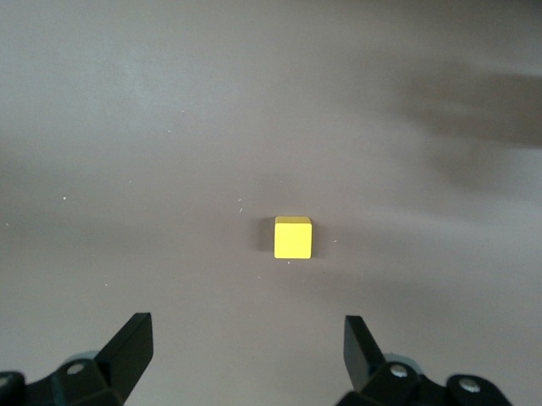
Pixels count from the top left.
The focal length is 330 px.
Input: Is the block @ (292, 230) within 20 mm of the gripper's line of approach?
Output: no
Input: Project the fingertip-to-block @ (292, 230) vector onto the approach axis: how long is it, in millimeters? Just the number.
Output: 280
